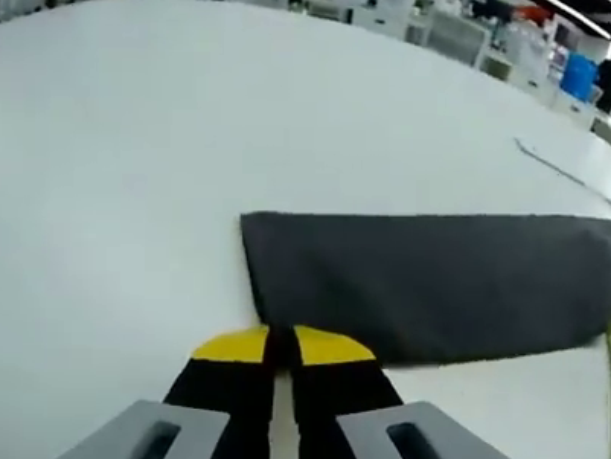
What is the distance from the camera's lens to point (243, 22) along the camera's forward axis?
0.626 metres

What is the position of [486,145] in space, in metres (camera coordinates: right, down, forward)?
(0.226, -0.096, 0.344)

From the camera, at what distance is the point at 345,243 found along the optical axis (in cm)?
18.2

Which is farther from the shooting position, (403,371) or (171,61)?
(171,61)

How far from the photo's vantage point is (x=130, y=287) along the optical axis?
135mm

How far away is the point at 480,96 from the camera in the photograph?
0.530 meters

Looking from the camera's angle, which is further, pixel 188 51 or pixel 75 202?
pixel 188 51

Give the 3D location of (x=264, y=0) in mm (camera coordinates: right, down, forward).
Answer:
(-312, -1872, 2167)

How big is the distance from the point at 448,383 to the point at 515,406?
0.151 ft

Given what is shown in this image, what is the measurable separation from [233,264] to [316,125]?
0.173m

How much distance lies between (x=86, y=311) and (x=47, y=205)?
0.285 feet

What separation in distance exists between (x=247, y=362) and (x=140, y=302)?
0.234 ft

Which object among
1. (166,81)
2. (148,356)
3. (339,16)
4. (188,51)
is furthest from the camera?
(339,16)

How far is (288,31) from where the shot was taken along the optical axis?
61.0cm

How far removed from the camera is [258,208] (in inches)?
7.54

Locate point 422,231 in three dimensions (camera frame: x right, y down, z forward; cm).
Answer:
(7.7, 0.2, 20.2)

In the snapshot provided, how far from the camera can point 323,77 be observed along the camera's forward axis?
1.300ft

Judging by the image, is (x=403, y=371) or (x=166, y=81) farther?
(x=166, y=81)

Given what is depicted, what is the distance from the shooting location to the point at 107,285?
132 millimetres

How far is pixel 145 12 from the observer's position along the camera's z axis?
0.658 m

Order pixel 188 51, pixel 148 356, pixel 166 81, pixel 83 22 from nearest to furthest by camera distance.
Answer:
pixel 148 356
pixel 166 81
pixel 188 51
pixel 83 22

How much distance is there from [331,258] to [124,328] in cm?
10.8

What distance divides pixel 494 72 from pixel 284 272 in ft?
8.155
